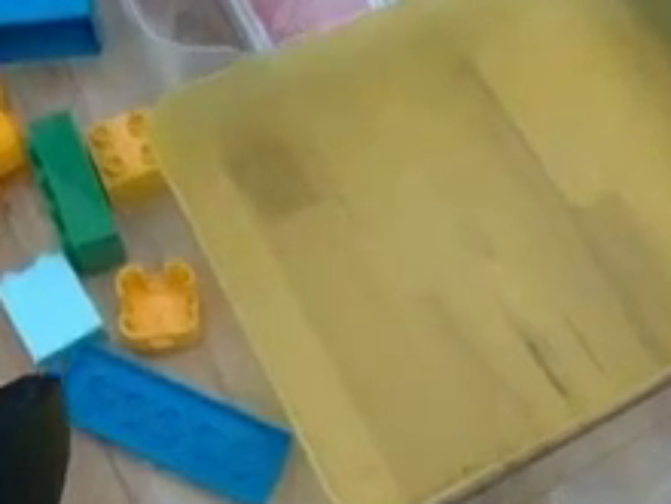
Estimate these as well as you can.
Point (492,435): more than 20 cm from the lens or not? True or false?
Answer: true
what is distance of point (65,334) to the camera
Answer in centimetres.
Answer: 40.2 cm
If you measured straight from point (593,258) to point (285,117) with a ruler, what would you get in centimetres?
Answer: 15.1 cm
